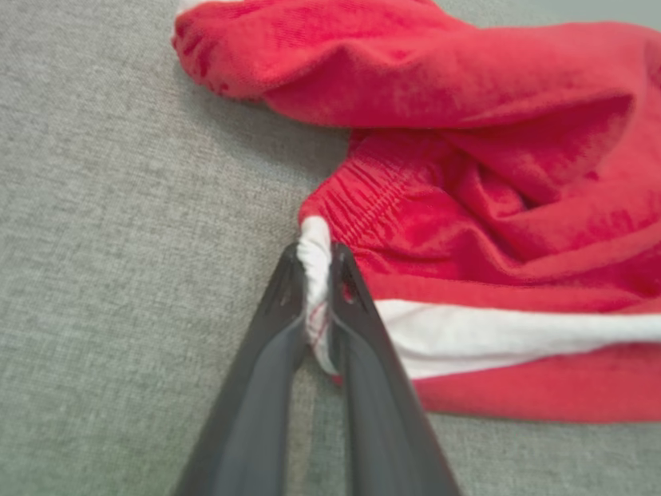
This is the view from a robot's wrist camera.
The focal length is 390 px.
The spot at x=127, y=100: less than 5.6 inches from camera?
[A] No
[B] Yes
B
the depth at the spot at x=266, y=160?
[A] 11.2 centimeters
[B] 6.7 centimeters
A
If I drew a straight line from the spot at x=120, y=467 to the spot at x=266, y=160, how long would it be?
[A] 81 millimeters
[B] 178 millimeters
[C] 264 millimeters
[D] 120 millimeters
A
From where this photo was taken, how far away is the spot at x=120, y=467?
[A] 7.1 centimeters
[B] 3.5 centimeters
A
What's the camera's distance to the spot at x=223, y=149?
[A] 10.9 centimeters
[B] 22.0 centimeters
A
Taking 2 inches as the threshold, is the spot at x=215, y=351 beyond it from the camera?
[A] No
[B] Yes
B
